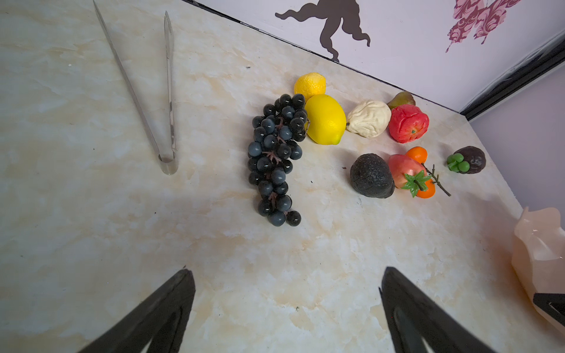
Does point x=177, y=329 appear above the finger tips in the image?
no
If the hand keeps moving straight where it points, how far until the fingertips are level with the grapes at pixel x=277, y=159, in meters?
0.169 m
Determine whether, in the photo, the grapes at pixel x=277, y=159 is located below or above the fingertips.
above
